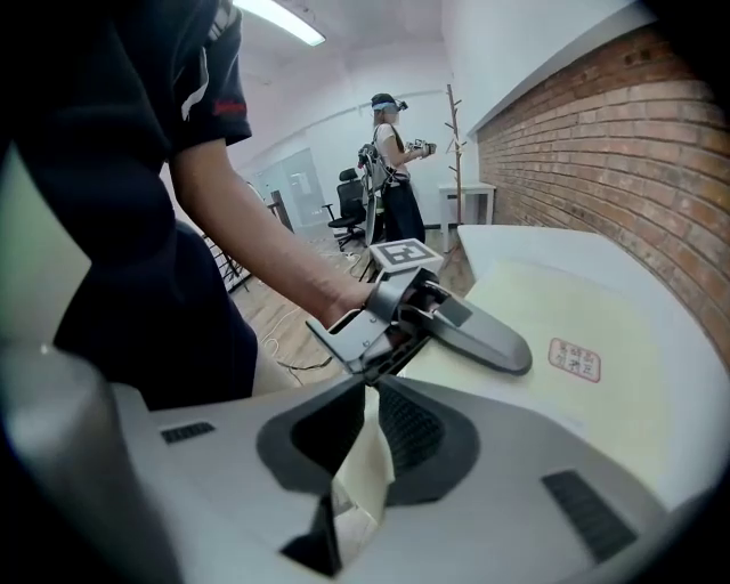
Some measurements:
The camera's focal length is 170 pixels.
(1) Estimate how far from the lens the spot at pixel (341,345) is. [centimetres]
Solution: around 13.4 centimetres
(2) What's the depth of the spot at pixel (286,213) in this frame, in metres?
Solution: around 3.392 metres
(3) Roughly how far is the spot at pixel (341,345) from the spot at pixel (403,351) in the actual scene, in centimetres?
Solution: around 5.6 centimetres
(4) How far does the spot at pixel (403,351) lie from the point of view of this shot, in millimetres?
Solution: around 149 millimetres
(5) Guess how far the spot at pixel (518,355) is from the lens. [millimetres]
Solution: around 92 millimetres
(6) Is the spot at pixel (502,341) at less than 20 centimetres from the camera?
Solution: yes
